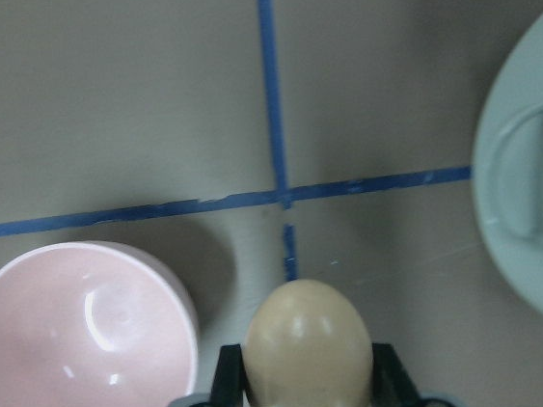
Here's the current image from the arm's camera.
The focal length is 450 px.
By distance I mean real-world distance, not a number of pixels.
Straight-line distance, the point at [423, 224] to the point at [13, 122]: 31 cm.
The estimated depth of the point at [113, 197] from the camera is 34 cm.
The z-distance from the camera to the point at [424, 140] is 32 cm.
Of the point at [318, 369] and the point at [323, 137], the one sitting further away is the point at [323, 137].
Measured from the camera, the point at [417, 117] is 32 cm away.
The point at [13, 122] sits 33 cm from the camera.
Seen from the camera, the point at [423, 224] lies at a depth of 33 cm.
